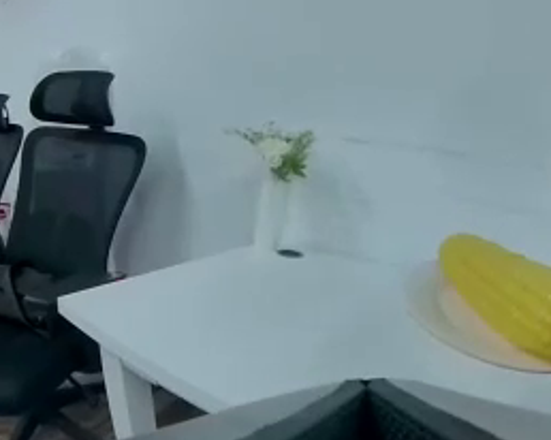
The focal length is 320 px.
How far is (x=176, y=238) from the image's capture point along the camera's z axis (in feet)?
4.056

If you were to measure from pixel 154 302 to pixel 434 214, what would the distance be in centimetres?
65.9

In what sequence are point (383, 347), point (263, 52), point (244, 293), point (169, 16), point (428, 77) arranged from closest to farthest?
point (383, 347) < point (244, 293) < point (428, 77) < point (263, 52) < point (169, 16)

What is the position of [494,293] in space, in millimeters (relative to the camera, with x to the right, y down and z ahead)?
(123, 43, 153)

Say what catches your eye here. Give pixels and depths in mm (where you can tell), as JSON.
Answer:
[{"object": "plant", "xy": [285, 195]}, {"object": "table", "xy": [250, 315], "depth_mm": 504}, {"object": "corn", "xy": [524, 302], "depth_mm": 134}]

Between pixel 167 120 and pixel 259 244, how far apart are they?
684mm

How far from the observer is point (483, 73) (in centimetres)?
65.4

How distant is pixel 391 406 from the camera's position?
0.278 ft

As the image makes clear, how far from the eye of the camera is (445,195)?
73.3cm

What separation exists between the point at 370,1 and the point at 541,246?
2.698ft

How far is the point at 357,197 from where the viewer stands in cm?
85.8

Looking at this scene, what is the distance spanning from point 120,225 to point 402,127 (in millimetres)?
1221

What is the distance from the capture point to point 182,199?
3.942 ft

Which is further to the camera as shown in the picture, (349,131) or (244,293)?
(349,131)

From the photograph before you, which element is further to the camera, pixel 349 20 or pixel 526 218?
pixel 349 20

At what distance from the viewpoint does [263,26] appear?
0.976 metres

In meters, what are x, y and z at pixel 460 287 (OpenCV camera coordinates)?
(0.116, 0.044, 0.180)

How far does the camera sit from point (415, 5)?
72.5 centimetres
